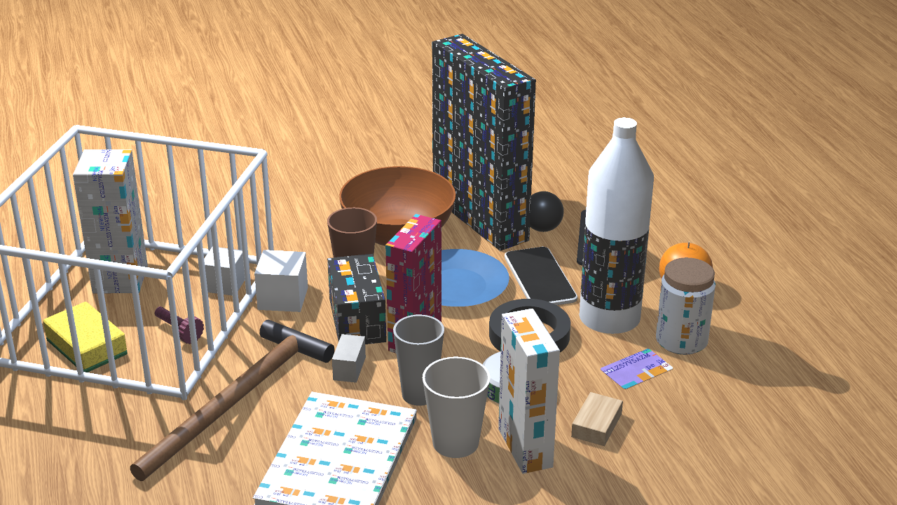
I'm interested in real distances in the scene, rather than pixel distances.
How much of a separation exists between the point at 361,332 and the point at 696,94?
98.8cm

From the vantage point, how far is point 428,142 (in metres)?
2.430

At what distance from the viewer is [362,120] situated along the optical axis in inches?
98.42

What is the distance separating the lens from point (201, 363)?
186.4 cm

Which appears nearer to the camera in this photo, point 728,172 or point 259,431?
point 259,431

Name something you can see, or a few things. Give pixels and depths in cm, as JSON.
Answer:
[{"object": "phone", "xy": [540, 275], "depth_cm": 205.7}, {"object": "block", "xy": [281, 280], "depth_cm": 196.4}]

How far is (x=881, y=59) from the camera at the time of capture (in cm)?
272.8

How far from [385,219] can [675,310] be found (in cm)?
54.3

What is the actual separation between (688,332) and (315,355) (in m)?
0.509

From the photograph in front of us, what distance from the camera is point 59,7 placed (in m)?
2.937

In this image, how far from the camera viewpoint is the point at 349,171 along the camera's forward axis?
2.340m

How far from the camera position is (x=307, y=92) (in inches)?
102.21

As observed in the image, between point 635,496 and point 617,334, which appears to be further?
point 617,334

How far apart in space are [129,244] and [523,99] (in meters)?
0.606

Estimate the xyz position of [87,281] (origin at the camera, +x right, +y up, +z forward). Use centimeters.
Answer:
(-53.9, -4.3, 205.6)

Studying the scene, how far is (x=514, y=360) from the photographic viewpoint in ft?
5.424

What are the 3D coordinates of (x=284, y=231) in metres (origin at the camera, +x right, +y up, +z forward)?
(-0.260, 0.034, 2.178)

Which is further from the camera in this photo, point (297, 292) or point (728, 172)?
point (728, 172)
